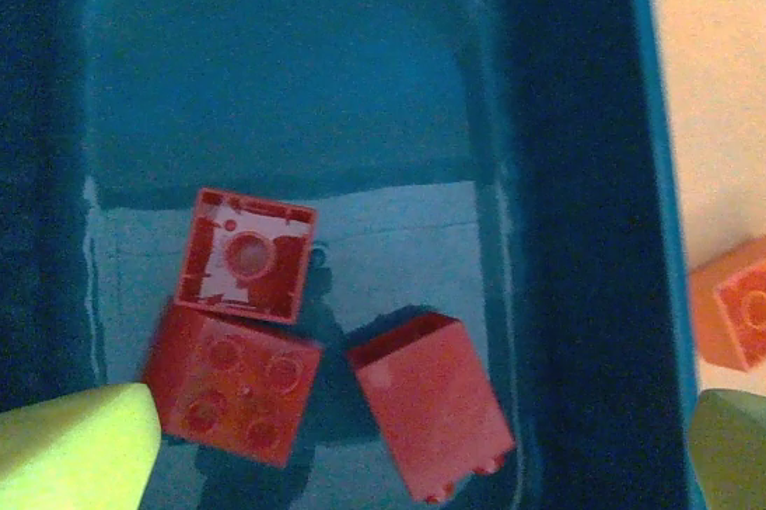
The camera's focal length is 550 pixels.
In this photo, the way the orange tray @ (751, 90) must go, left or right, to reach the dark teal tray @ (583, 90) is left.
Gripper direction (vertical, image) to get closer to the orange tray @ (751, 90): up.
The vertical direction in the image that takes the gripper toward the dark teal tray @ (583, 90) is up.
